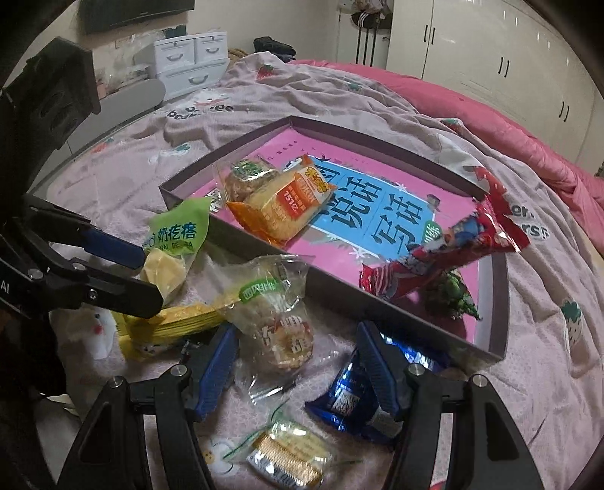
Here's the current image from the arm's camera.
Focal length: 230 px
lens-to-small gold biscuit at <287, 458> distance	3.1in.
the shallow box at <490, 339> depth estimate	4.7in.
which nearer the blue pack at <351, 392> vs the spot at <240, 221>	The blue pack at <351, 392>.
